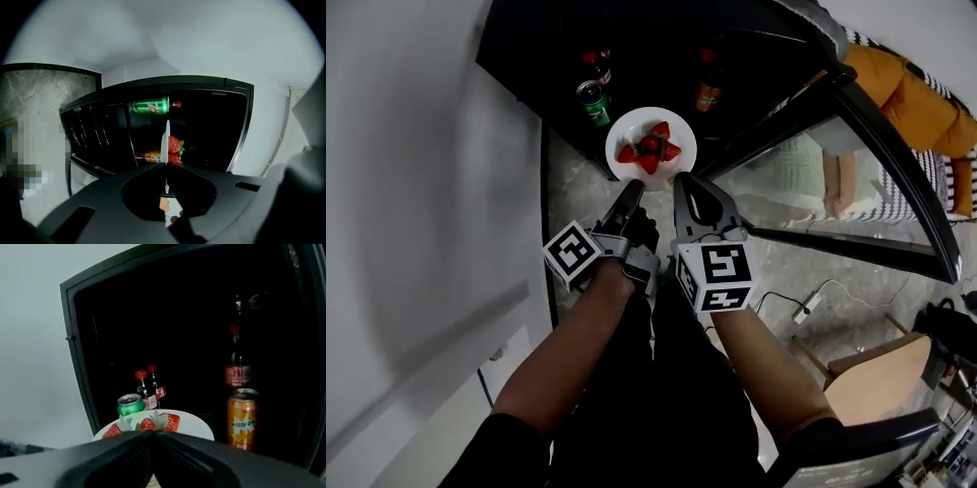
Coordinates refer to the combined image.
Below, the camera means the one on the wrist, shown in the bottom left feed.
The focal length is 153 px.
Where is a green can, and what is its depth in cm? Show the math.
Pixel: (129, 405)
Opposite edges: (117, 409), (143, 399)
Size in the image = sqrt((143 - 117)^2 + (409 - 399)^2) = 28 px
Actual size ≈ 5.9 cm
Depth = focal length * actual size / size in the image = 153 * 5.9 / 28 = 32.2 cm
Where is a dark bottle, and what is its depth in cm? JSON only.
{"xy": [238, 359], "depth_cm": 28.8}
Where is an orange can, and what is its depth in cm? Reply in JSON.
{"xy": [243, 418], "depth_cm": 23.7}
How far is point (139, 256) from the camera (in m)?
0.187
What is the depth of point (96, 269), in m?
0.214
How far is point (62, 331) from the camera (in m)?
0.463
